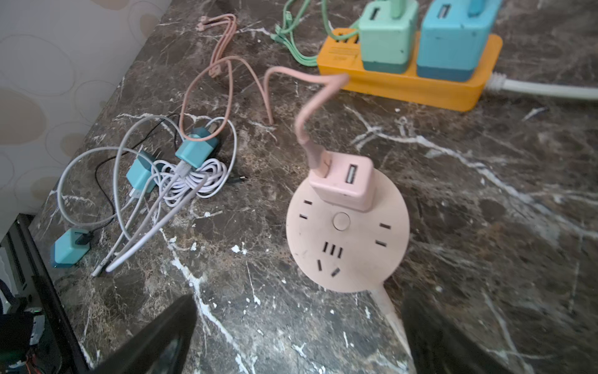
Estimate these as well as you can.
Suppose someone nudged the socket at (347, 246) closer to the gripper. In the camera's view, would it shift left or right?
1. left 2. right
1.
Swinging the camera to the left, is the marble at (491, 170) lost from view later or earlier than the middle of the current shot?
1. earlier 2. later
1.
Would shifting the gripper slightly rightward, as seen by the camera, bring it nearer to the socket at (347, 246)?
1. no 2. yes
2.
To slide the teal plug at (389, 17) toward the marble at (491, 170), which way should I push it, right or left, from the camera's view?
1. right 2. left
1.
